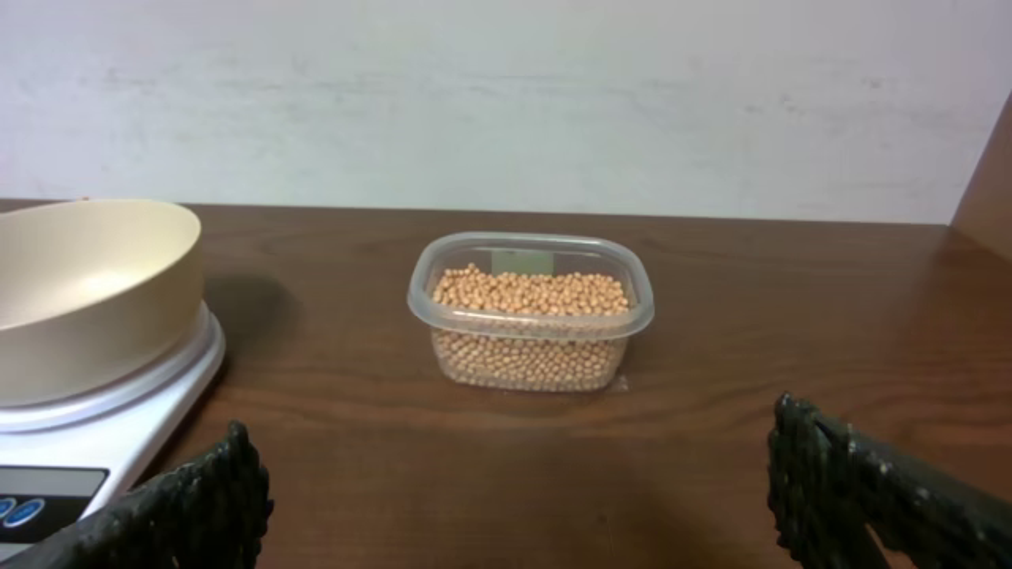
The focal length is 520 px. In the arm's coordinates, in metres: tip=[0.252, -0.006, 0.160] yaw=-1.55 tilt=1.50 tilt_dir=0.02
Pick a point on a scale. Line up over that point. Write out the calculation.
Scale: at (83, 441)
Spot straight below the gripper: below the picture
Gap right in the picture ≈ -0.226 m
Gap up in the picture ≈ 0.136 m
Picture right, in the arm's axes = (cos(yaw), sin(yaw)) = (cos(-1.55), sin(-1.55)) = (0.021, -1.000)
Picture up, in the arm's axes = (-sin(yaw), cos(yaw)) = (1.000, 0.021)
Move = gap right · picture right + gap up · picture up = -0.226 · (0.021, -1.000) + 0.136 · (1.000, 0.021) = (0.131, 0.229) m
New position = tip + move = (0.252, -0.006) + (0.131, 0.229) = (0.383, 0.223) m
Length of the move = √(0.131² + 0.229²) = 0.264 m
Lined up to begin with (within 0.02 m)? 0.264 ≥ 0.02, so no
